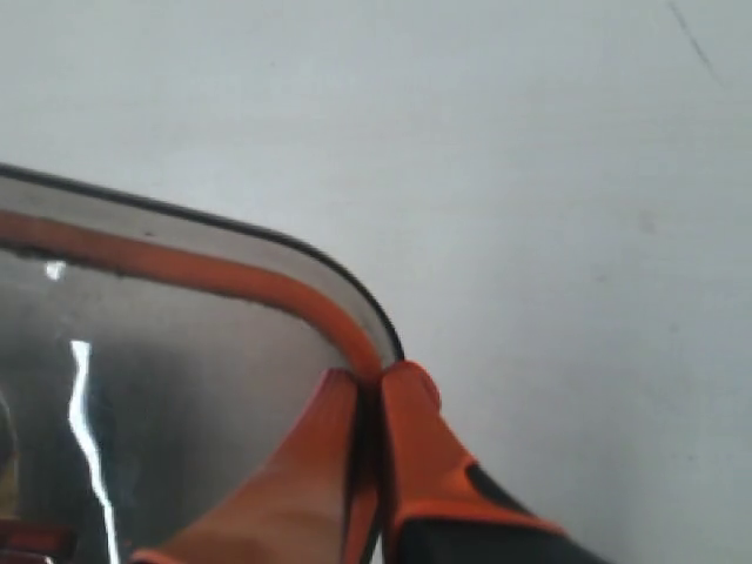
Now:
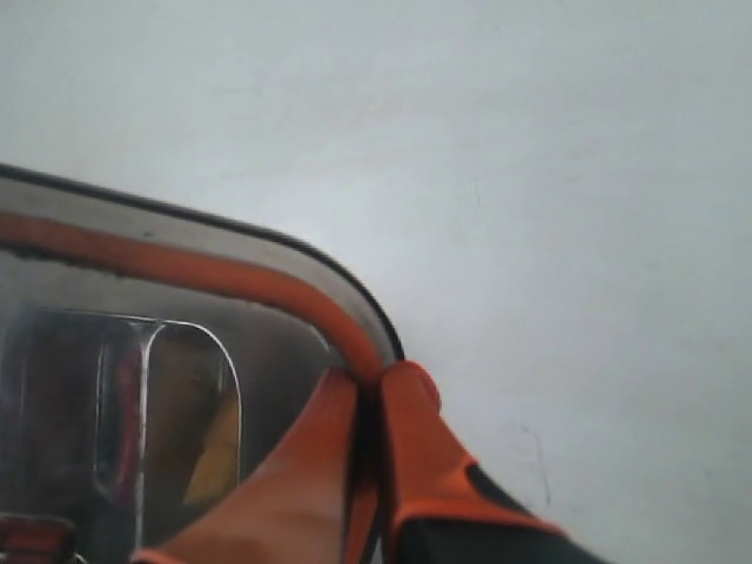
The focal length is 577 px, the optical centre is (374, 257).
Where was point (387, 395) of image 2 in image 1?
on the gripper
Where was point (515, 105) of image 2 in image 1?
[283, 141]
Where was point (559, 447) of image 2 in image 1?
hidden
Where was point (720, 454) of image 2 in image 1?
hidden
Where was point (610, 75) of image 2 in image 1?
[359, 119]
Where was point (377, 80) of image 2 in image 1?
[159, 112]
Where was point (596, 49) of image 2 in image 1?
[347, 95]
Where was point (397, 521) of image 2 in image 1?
on the gripper
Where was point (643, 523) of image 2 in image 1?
hidden
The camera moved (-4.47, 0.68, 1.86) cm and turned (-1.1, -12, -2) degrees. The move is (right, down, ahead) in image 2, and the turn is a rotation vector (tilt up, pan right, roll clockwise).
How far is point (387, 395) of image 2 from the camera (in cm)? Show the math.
In image 1: it moves with the camera, so can't triangulate
Depth by eye ≈ 10.1 cm
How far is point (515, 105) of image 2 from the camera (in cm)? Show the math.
In image 1: (283, 141)
Lens distortion: small
Corrected for the turn = (283, 141) rotated by (1.1, 12, 2) degrees = (409, 130)
Shift in x = 409 - 515 = -106 px
Pixels from centre = 409 - 374 = 35 px
Depth = (focal length · move right - pixels from centre · move ahead) / shift = (577 · (-4.47) - 35 · 1.86) / (-106) = (-2579.19 - 65.1) / (-106) = -2644.29 / (-106) = 24.9 cm
